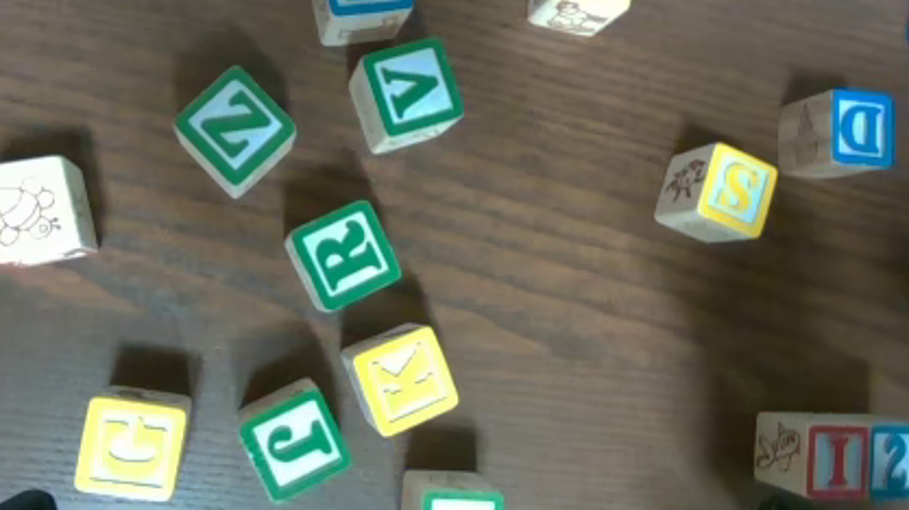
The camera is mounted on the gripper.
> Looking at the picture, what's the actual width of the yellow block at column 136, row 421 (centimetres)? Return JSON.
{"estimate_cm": 3.1}
